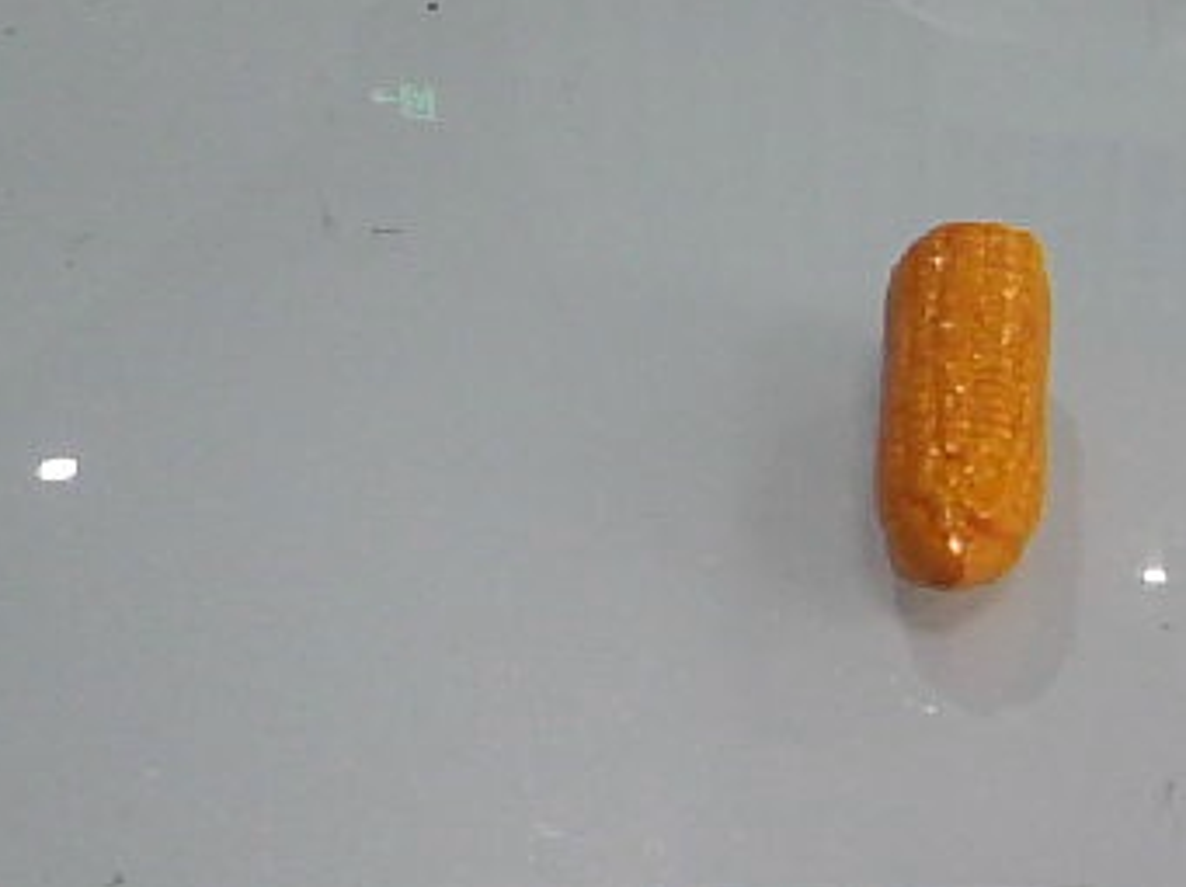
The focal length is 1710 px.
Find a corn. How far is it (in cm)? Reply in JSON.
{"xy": [968, 293], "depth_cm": 42.7}
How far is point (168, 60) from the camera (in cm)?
66.3
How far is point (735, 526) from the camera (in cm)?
41.7
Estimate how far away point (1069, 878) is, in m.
0.325
